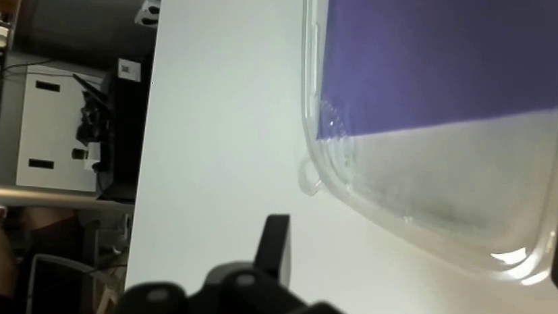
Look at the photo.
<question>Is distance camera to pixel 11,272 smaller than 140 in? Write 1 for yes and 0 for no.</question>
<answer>1</answer>
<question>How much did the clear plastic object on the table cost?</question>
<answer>The photo can't show what it cost, so I can't tell.</answer>
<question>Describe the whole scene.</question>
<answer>A white table fills most of the view, with a rounded clear plastic object and a flat purple piece on the right side. Parts of a dark gripper show at the bottom edge. To the left, past the table's edge, there is a darker, cluttered area with a white panel and some black equipment.</answer>
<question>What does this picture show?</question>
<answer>It shows a white tabletop with a clear plastic object and a flat purple piece on it, seen from a camera above a dark gripper.</answer>
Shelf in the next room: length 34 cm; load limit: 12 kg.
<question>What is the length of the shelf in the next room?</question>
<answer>34 cm.</answer>
